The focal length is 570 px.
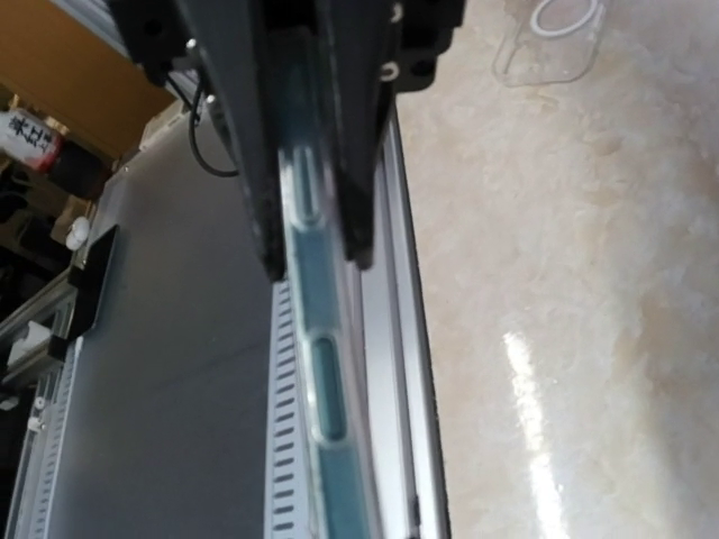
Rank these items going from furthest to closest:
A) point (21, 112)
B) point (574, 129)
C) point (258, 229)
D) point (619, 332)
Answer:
1. point (21, 112)
2. point (574, 129)
3. point (619, 332)
4. point (258, 229)

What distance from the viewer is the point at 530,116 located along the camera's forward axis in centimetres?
37.9

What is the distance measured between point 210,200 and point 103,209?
0.32 metres

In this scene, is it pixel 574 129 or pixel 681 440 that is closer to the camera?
pixel 681 440

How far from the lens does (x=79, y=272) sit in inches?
28.90

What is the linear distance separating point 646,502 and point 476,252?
0.591 ft

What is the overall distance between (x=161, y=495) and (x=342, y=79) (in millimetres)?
423

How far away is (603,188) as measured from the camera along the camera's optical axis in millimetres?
316

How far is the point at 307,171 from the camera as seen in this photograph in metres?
0.11

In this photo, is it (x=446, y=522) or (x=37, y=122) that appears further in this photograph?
(x=37, y=122)

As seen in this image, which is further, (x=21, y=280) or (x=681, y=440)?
(x=21, y=280)

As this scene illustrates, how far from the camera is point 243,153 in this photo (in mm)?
112

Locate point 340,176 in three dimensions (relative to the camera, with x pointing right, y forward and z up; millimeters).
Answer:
(-3, 111, 18)

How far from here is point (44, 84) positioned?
4.601 feet

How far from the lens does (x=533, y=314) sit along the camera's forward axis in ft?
1.02

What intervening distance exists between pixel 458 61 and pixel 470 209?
15.8 cm

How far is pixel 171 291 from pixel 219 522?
267mm

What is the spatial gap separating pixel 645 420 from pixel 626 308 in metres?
0.06

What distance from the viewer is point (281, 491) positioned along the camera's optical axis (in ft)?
1.18

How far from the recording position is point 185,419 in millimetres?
461

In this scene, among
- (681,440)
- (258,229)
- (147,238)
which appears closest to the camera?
(258,229)

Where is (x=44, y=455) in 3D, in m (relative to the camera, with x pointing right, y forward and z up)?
(-0.364, 0.607, -0.218)

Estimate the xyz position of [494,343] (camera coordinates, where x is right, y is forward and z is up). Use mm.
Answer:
(80, 317, -41)
